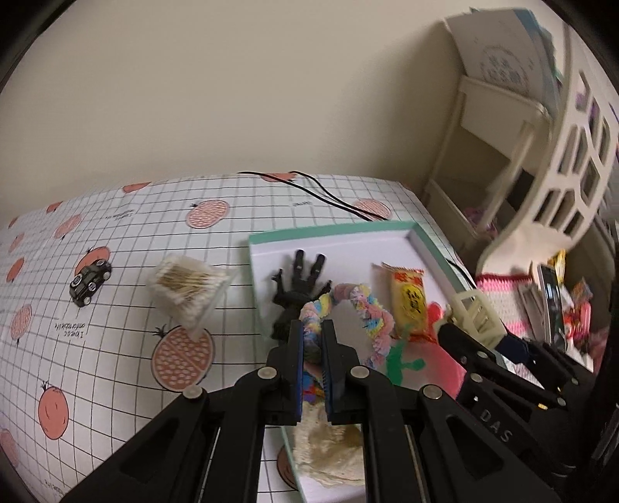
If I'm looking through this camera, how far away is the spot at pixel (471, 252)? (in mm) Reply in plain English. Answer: The spot at pixel (471, 252) has a depth from the camera of 366 mm.
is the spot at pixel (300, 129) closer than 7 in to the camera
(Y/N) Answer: N
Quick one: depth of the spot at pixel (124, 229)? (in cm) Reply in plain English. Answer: The spot at pixel (124, 229) has a depth from the camera of 27.7 cm.
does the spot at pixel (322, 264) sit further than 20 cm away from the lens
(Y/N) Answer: Y
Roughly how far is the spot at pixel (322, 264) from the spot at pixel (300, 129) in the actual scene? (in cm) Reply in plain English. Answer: The straight-line distance between the spot at pixel (322, 264) and the spot at pixel (300, 129) is 28.7 cm.
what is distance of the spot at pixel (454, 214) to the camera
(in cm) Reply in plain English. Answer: Looking through the camera, the spot at pixel (454, 214) is about 39.7 cm away.
